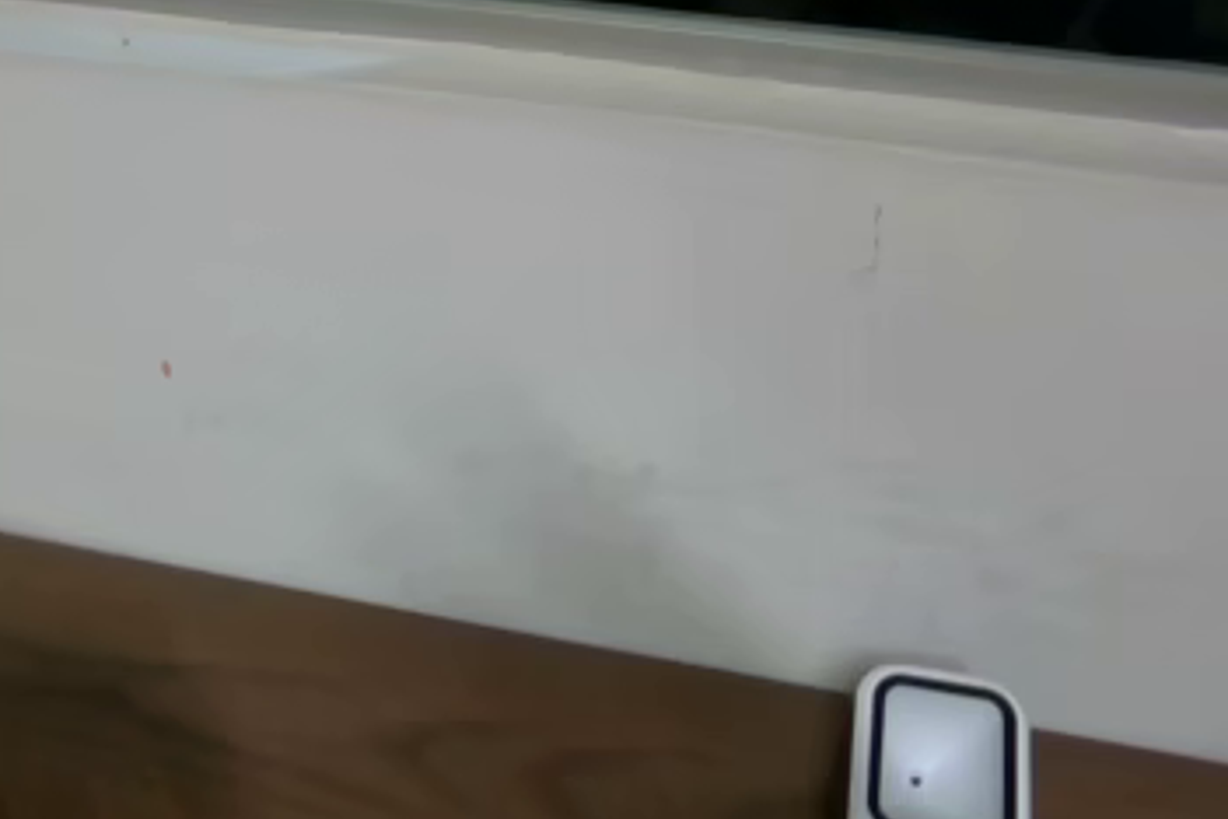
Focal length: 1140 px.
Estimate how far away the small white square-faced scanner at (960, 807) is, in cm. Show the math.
True size ≈ 8.8 cm
Opposite edges: (851, 794), (1031, 817)
Apparent size = sqrt((1031 - 851)^2 + (817 - 794)^2) = 181 px
Depth = focal length * true size / apparent size = 1140 * 8.8 / 181 = 55.4 cm
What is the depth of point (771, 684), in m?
0.713
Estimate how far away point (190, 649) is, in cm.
72.9
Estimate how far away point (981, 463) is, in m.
0.567
